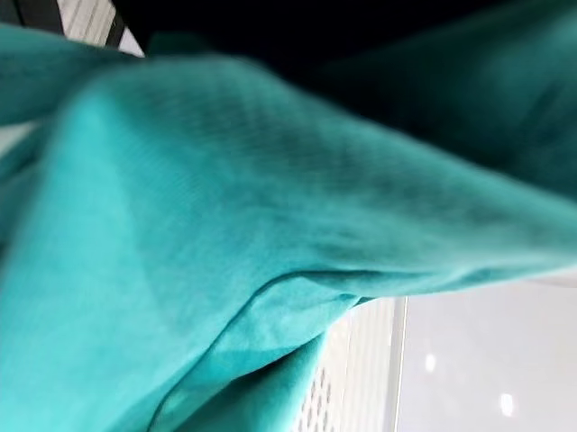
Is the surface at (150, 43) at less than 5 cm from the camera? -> No
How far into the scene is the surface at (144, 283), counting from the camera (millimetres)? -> 58 mm
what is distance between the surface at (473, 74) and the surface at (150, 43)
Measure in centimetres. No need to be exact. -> 7 cm
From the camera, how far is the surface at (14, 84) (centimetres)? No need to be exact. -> 5 cm
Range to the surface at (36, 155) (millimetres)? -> 53 mm
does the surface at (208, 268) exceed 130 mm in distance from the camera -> No
